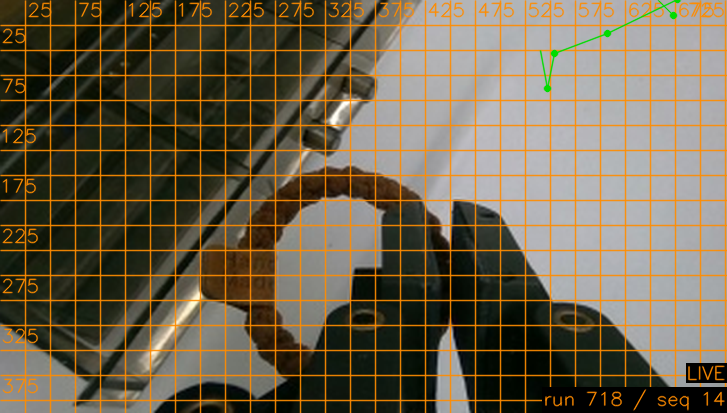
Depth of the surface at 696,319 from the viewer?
It's about 22.4 cm away.

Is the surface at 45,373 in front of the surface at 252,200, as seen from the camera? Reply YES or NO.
NO

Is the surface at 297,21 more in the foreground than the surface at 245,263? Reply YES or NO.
NO

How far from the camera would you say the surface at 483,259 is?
It's 8.2 cm away.

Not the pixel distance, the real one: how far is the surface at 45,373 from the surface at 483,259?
Just about 23.2 cm.

